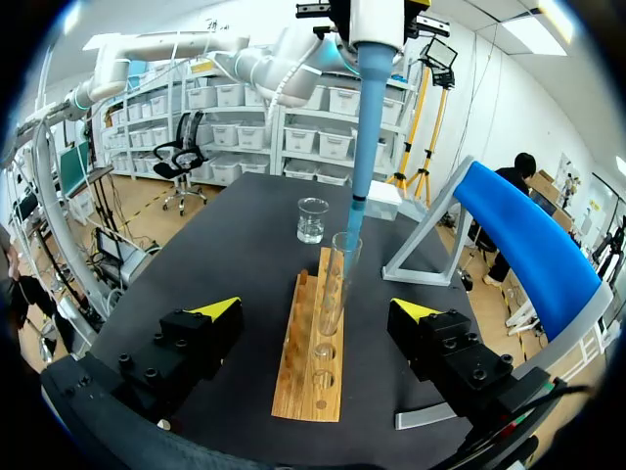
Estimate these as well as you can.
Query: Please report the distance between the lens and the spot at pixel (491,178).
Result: 0.19 m
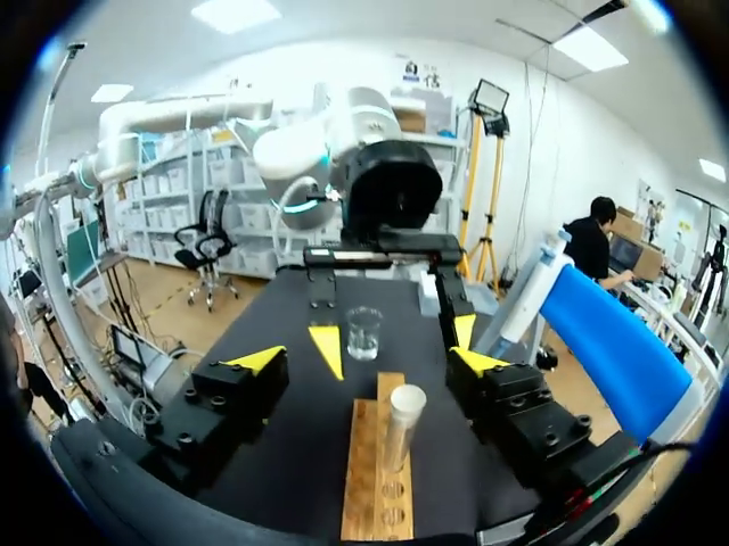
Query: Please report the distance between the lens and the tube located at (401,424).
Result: 0.13 m
